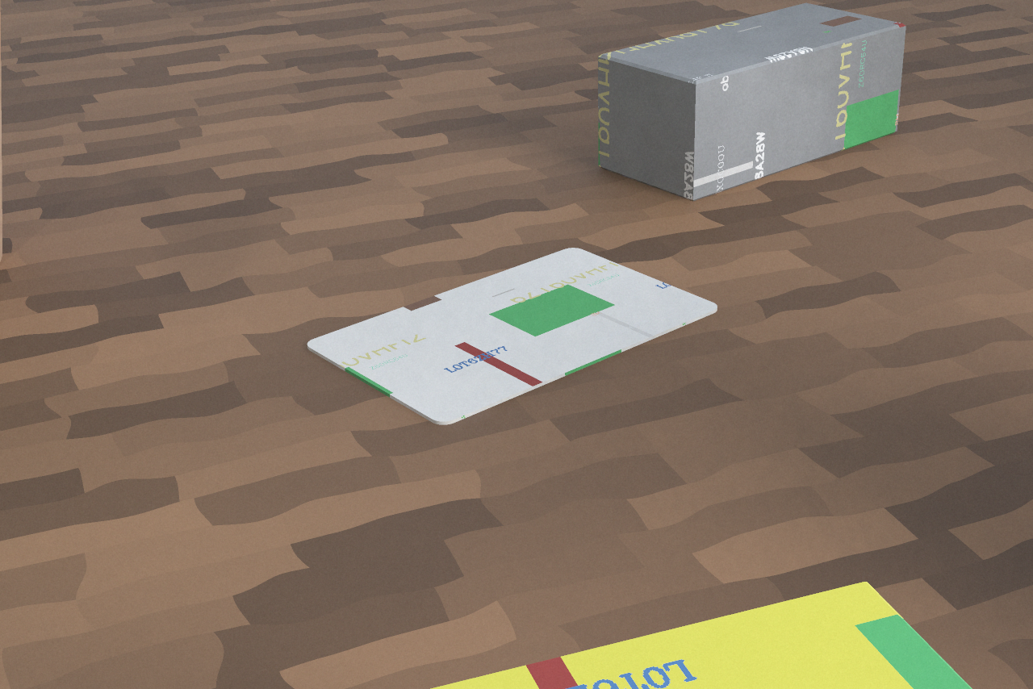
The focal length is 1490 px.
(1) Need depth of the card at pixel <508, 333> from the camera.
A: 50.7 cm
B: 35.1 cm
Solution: B: 35.1 cm
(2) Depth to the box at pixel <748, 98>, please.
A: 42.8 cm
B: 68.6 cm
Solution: A: 42.8 cm
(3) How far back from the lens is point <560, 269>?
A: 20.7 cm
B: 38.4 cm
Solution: B: 38.4 cm
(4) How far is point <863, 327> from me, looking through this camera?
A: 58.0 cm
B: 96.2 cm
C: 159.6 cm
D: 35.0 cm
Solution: D: 35.0 cm
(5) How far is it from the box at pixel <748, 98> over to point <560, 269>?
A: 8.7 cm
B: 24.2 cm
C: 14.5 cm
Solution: A: 8.7 cm
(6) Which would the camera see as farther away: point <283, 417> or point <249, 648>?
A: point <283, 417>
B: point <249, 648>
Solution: A: point <283, 417>
